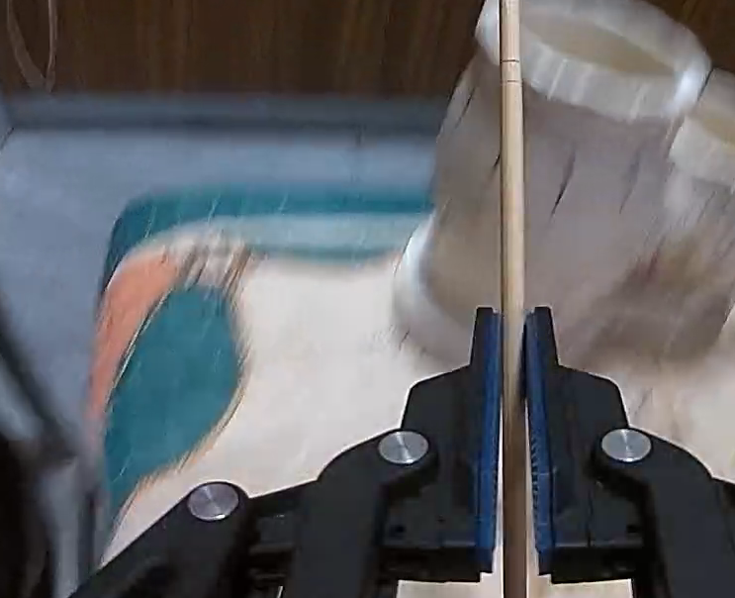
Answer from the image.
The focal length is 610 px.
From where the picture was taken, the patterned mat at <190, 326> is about 278 millimeters away.
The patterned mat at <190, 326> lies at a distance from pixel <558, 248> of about 169 millimeters.
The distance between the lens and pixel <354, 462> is 83 millimeters.
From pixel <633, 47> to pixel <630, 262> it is 88 millimeters.
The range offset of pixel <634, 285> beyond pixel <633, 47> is 41 millimeters.
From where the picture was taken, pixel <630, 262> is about 224 millimeters away.
